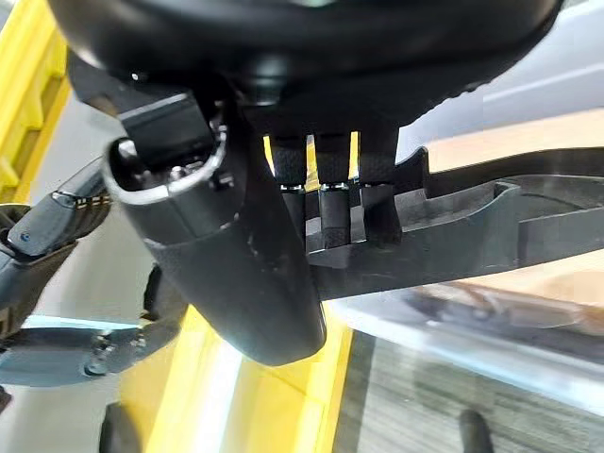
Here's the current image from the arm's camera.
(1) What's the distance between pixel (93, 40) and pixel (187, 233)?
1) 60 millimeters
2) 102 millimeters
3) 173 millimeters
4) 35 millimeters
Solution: 4
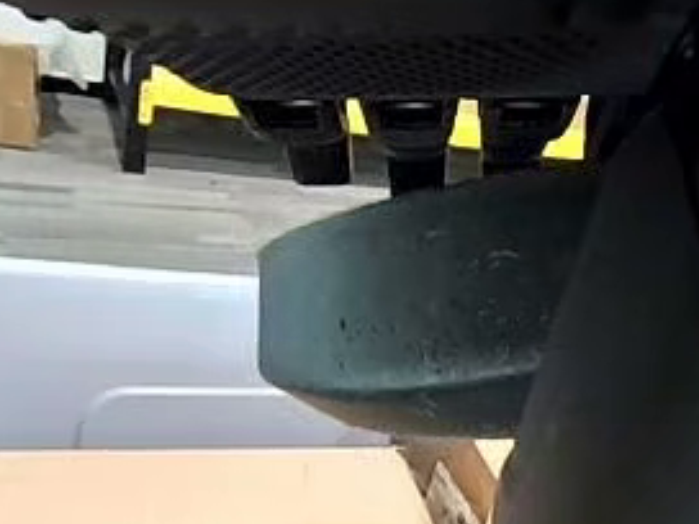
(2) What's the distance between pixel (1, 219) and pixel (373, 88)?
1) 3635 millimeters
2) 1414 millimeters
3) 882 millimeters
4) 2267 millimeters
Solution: 2
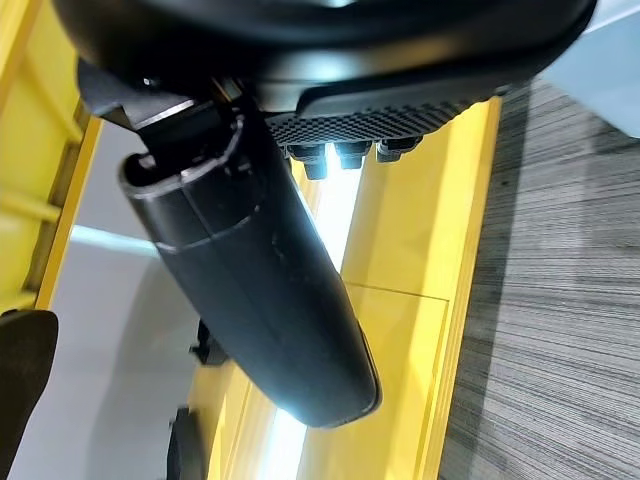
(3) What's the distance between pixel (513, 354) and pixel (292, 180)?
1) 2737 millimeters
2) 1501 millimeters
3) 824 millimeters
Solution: 3
